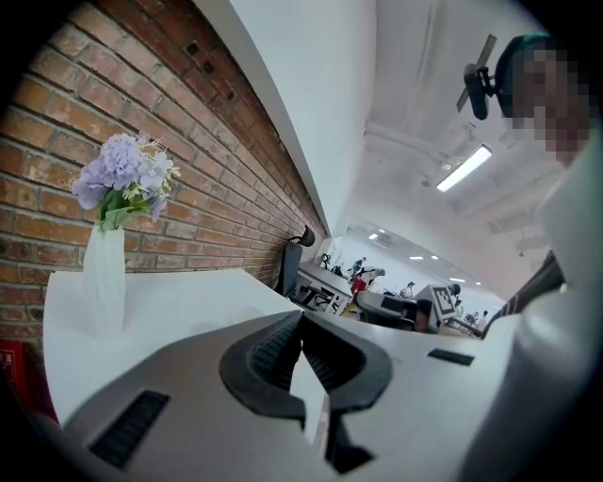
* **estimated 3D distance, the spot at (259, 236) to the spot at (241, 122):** 0.6m
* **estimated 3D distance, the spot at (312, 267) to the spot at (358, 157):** 2.0m
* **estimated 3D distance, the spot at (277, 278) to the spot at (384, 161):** 2.9m
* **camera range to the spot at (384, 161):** 2.4m
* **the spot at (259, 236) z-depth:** 0.9m
